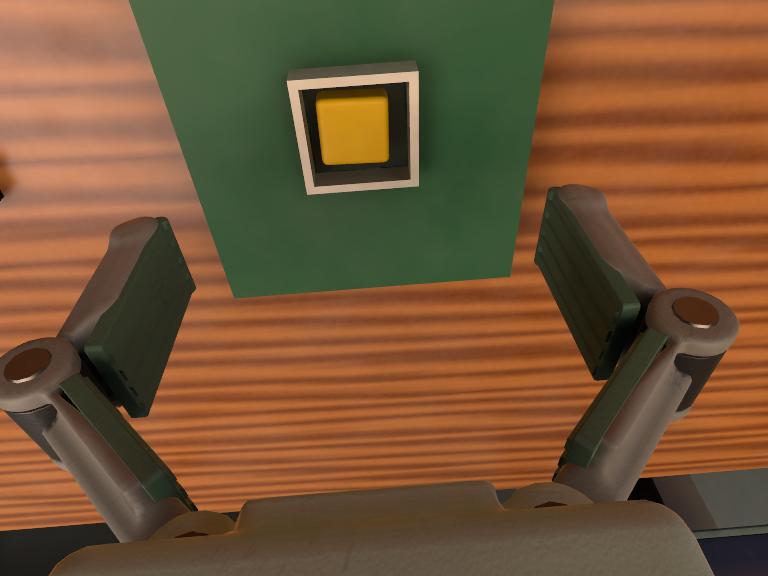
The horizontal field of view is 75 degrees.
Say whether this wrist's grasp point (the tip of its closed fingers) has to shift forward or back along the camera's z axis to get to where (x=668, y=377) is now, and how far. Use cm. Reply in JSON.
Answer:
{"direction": "back", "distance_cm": 4.6}

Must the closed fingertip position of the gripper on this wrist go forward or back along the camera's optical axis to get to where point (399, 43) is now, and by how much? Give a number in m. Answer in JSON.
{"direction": "forward", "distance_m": 0.027}

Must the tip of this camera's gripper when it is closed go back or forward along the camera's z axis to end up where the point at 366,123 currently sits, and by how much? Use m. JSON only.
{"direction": "forward", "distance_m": 0.033}

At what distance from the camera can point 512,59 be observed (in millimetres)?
168

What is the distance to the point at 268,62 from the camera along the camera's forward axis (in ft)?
0.539

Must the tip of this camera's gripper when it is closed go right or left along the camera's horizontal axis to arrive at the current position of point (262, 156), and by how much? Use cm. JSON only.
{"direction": "left", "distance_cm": 3.9}

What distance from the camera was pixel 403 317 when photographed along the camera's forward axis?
0.282 metres

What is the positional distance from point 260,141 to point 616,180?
15.8cm

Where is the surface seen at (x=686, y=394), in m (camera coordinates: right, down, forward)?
(0.059, 0.021, 0.097)

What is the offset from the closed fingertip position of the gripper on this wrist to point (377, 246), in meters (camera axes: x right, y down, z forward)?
(0.003, -0.004, 0.083)

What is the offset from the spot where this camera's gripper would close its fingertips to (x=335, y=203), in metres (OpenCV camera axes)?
(-0.014, -0.020, 0.067)

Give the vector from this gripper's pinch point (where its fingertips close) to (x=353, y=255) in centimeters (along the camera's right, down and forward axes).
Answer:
(-0.8, -0.1, 8.6)

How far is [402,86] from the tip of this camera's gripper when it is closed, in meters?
0.067

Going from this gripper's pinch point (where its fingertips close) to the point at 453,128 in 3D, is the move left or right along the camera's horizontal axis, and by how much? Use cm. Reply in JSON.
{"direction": "right", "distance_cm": 3.1}

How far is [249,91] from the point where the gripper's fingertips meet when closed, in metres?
0.075

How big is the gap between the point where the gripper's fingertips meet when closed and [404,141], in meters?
0.065

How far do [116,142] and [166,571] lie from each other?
0.195 meters

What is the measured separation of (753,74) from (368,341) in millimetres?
217

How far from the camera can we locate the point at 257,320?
0.907 ft

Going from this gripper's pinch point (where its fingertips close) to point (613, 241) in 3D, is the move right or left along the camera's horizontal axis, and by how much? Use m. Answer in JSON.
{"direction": "right", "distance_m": 0.056}
